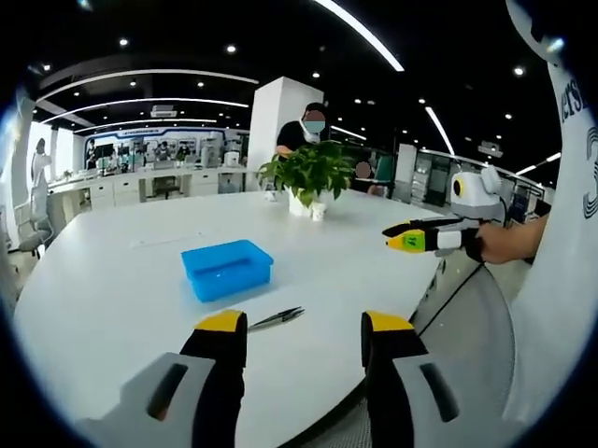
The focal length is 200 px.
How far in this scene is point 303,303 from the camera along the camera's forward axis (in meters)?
0.347

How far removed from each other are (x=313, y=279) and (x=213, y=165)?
3.436 m

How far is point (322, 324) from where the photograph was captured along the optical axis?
0.984 ft

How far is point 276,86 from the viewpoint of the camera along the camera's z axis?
2.804 meters

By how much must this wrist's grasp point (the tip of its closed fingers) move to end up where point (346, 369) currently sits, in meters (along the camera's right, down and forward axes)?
(0.057, 0.140, 0.098)

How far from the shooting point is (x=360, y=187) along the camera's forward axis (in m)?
2.077

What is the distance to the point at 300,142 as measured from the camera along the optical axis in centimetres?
158.6

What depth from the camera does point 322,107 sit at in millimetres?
1539

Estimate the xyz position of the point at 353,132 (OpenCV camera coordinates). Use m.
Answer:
(1.314, -2.399, 4.553)

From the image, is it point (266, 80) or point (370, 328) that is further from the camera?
point (266, 80)

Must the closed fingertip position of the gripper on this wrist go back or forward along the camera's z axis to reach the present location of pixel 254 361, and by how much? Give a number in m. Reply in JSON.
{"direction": "forward", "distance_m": 0.100}

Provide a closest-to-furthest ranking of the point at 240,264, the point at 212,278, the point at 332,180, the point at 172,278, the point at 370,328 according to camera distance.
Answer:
1. the point at 370,328
2. the point at 212,278
3. the point at 172,278
4. the point at 240,264
5. the point at 332,180

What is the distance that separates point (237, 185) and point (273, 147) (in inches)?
47.94

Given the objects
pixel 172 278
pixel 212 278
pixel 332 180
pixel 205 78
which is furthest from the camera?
pixel 205 78

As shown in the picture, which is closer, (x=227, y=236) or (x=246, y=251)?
(x=246, y=251)

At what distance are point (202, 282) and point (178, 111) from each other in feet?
19.458

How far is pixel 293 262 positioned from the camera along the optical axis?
48.8 cm

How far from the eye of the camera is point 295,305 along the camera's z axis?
340mm

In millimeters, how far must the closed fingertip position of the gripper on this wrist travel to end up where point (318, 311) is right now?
237

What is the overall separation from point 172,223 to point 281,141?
1218 millimetres

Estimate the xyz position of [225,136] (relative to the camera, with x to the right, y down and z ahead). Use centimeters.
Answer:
(-218.6, -252.6, 491.6)

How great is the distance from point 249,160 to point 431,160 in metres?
4.562

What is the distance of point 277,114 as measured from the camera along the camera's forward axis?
9.543 feet

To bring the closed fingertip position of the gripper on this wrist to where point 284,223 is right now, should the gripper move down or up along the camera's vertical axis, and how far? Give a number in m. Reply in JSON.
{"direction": "up", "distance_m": 0.066}

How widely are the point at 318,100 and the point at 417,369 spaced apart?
13.542ft

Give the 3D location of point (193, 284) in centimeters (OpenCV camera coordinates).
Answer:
(-18.0, 9.8, 28.2)

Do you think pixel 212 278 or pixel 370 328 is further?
pixel 212 278
